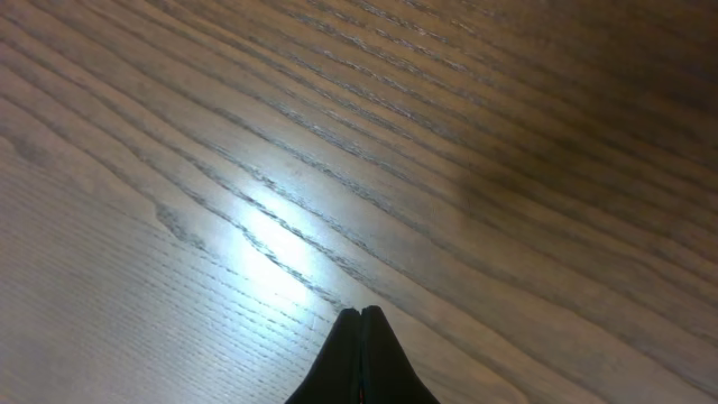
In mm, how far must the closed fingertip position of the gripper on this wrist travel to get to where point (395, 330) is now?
64

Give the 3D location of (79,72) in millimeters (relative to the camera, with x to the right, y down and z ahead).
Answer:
(-119, -55, 155)

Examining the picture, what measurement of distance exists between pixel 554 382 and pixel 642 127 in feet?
0.33

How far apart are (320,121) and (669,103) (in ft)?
0.37

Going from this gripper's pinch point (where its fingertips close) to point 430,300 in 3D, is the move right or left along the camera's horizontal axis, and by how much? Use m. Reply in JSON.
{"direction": "right", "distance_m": 0.030}

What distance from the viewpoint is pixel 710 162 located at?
0.368ft

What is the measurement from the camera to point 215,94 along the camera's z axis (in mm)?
144

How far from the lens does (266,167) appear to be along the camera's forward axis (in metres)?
0.15

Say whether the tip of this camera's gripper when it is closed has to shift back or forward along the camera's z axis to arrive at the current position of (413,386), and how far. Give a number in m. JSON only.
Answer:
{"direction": "back", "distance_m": 0.035}

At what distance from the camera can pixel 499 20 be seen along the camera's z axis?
11.5cm

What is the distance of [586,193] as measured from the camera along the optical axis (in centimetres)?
12.3

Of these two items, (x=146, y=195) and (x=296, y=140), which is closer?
(x=296, y=140)

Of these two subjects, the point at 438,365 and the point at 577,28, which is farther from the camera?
the point at 438,365

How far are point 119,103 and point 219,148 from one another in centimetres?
5.0

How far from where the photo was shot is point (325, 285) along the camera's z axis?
0.15m

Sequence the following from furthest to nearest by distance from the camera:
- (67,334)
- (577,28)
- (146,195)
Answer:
(67,334) > (146,195) > (577,28)

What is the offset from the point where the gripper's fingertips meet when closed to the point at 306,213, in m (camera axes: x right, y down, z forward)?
(-0.020, -0.029, 0.054)

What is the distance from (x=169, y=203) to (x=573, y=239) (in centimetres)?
16.4

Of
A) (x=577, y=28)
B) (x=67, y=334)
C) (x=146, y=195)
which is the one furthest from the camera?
(x=67, y=334)

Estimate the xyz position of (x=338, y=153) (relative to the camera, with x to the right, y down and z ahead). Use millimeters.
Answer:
(-7, -18, 139)

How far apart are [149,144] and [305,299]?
0.313 ft

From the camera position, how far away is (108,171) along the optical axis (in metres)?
0.17

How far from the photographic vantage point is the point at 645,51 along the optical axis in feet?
0.36

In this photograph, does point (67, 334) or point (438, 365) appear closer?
point (438, 365)

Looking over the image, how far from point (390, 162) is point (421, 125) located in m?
0.02

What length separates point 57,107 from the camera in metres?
0.16

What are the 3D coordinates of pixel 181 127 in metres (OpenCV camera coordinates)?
(-0.073, -0.030, 0.151)
